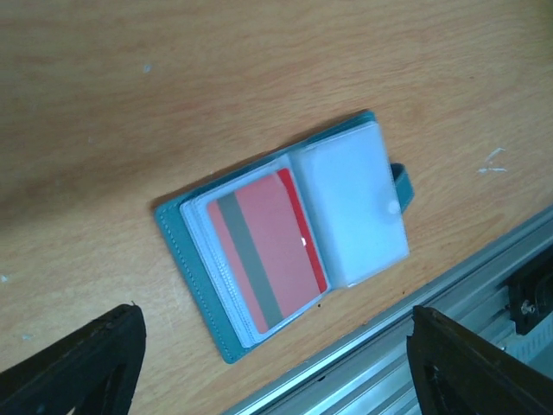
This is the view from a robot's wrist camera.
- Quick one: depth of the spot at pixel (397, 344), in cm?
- 27.8 cm.
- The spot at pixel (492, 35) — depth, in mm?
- 286 mm.
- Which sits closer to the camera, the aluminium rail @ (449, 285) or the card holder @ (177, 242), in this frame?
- The card holder.
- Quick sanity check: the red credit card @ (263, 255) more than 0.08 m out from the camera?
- Yep.
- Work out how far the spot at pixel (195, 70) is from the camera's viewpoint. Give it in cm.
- 17.4 cm.
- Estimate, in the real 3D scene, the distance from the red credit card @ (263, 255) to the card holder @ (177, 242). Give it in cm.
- 4.9 cm.
